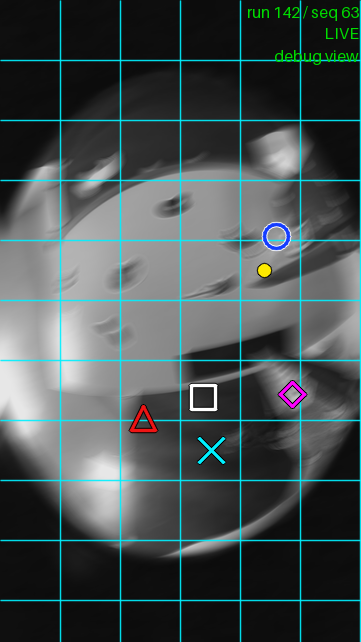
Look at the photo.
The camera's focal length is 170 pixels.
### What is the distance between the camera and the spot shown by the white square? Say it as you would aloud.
ninety centimetres

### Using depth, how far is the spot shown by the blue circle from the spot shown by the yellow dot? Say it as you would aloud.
three centimetres

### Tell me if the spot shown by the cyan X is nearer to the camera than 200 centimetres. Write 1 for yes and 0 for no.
1

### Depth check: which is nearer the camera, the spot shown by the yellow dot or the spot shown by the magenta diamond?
the spot shown by the magenta diamond

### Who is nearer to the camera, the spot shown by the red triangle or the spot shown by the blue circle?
the spot shown by the blue circle

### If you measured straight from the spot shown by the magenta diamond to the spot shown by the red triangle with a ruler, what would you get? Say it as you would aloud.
one hundred ten centimetres

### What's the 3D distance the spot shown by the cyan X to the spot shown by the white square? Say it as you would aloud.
forty-one centimetres

